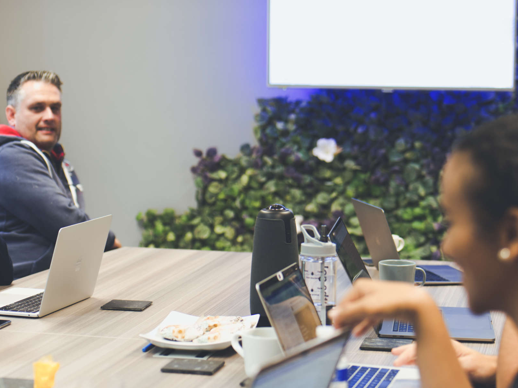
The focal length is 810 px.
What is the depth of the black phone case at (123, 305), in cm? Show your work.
Endpoints: (103, 304), (149, 306)
Real span ~ 11.8 cm
Span in pixels = sqrt((149 - 103)**2 + (306 - 304)**2) = 46 px
Depth = focal length * real span / span in pixels = 810 * 11.8 / 46 = 207.8 cm
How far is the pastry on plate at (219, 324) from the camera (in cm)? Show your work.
Endpoints: (193, 324), (244, 326)
Real span ~ 11.5 cm
Span in pixels = sqrt((244 - 193)**2 + (326 - 324)**2) = 51 px
Depth = focal length * real span / span in pixels = 810 * 11.5 / 51 = 182.6 cm
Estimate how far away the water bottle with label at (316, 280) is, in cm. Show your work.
Endpoints: (302, 225), (329, 324)
Real span ~ 24.0 cm
Span in pixels = sqrt((329 - 302)**2 + (324 - 225)**2) = 103 px
Depth = focal length * real span / span in pixels = 810 * 24.0 / 103 = 188.7 cm
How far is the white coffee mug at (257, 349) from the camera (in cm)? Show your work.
Endpoints: (234, 335), (254, 376)
Real span ~ 8.4 cm
Span in pixels = sqrt((254 - 234)**2 + (376 - 335)**2) = 46 px
Depth = focal length * real span / span in pixels = 810 * 8.4 / 46 = 147.9 cm
